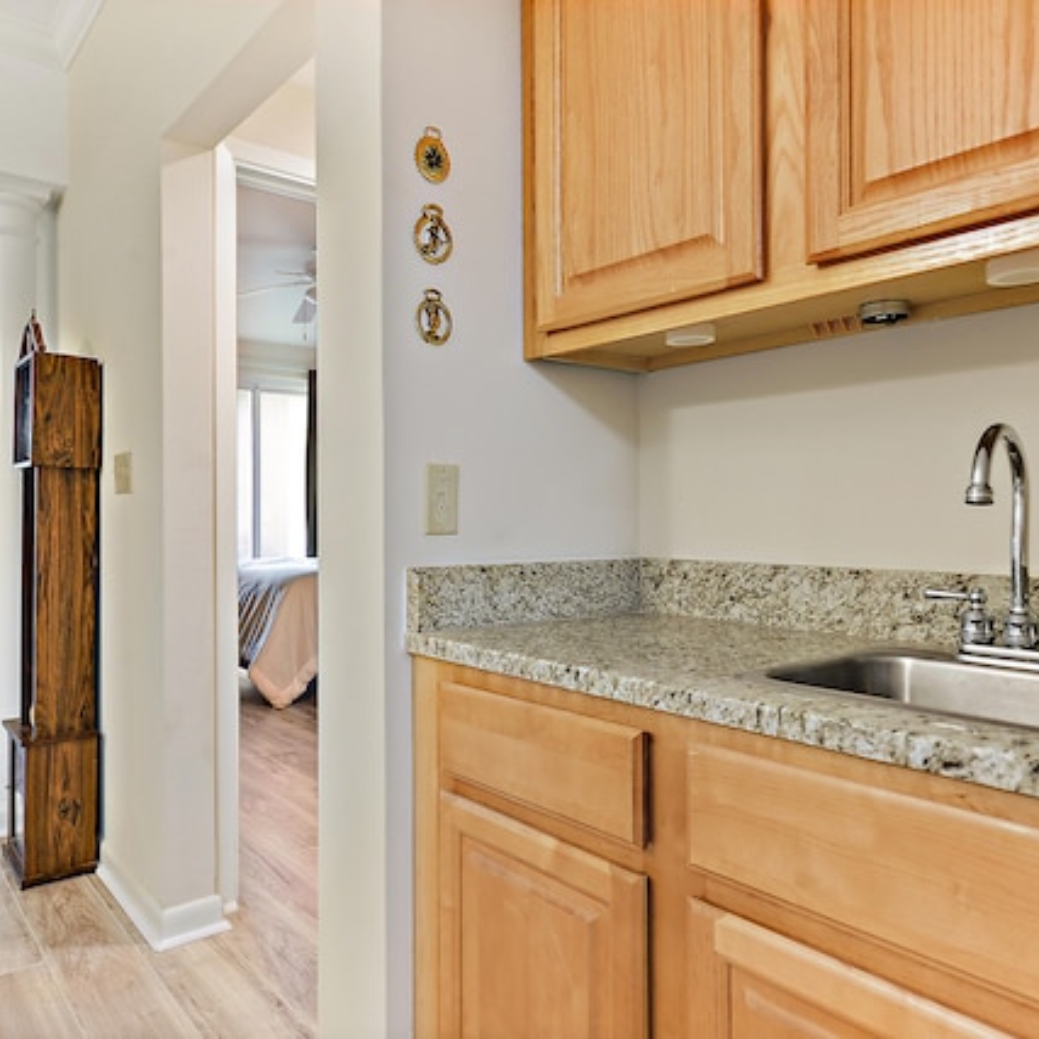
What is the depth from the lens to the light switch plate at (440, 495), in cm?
145.5
